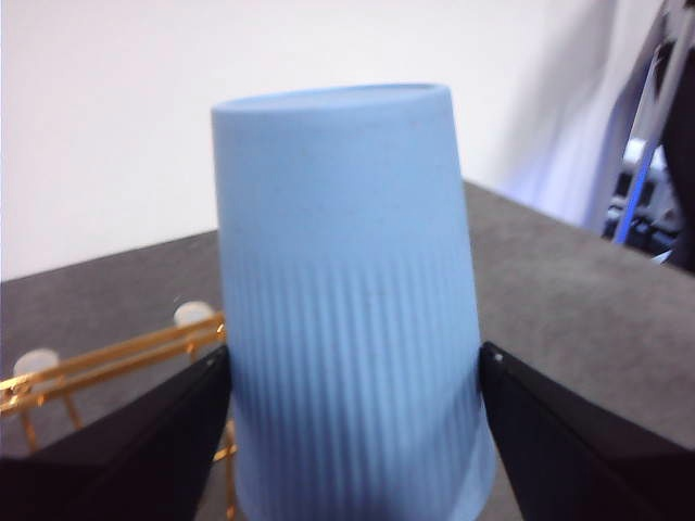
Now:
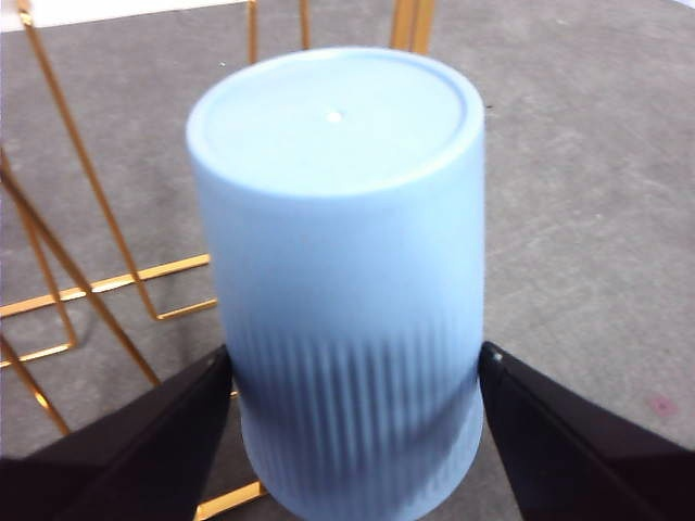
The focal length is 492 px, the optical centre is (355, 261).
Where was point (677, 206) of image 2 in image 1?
hidden
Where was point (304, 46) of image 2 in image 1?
hidden
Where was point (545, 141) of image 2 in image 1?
hidden
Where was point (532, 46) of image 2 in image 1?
hidden
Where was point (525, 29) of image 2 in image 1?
hidden
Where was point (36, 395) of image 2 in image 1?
out of view
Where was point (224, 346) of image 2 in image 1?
on the gripper
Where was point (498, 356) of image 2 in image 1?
on the gripper
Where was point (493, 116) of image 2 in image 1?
hidden
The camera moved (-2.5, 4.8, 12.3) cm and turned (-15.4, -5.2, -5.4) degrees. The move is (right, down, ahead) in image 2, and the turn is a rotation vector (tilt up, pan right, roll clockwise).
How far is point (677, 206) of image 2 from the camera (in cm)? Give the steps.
Same point in image 1: hidden, so can't triangulate
Depth by eye ≈ 32.6 cm
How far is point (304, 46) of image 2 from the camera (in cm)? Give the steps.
Same point in image 1: hidden, so can't triangulate
Depth by eye ≈ 45.3 cm
